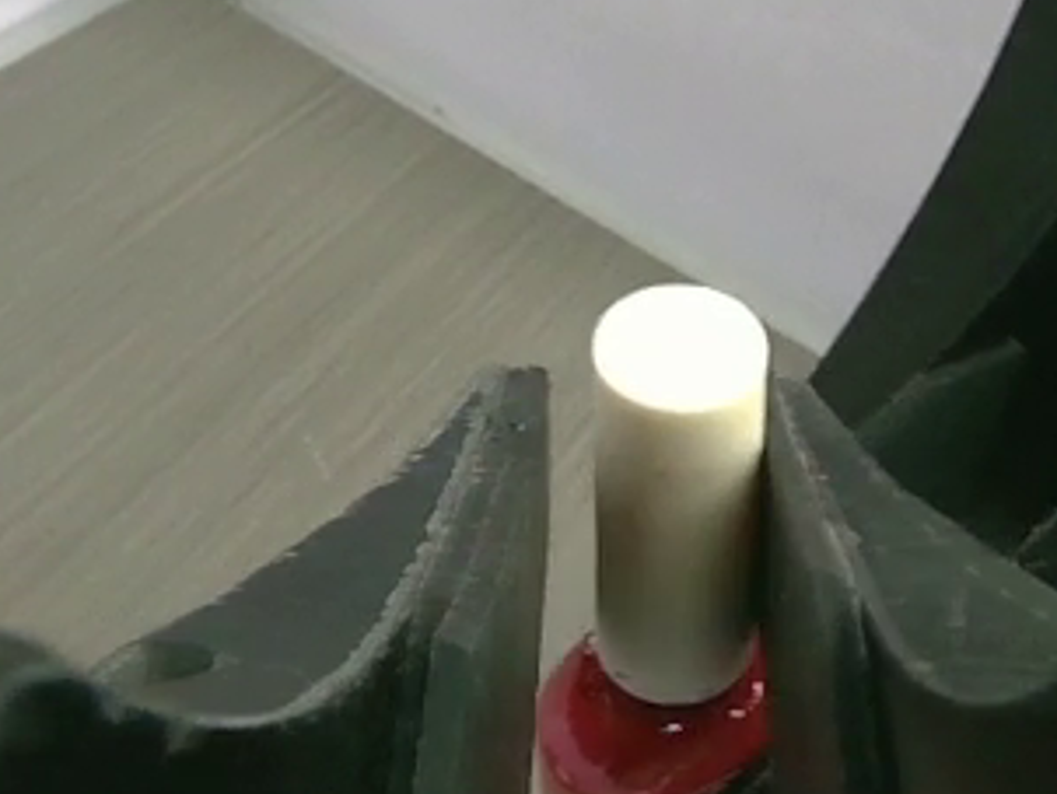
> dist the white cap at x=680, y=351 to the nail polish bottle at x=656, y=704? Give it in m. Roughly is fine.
0.05 meters
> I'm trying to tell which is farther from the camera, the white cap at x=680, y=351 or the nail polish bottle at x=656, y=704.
the nail polish bottle
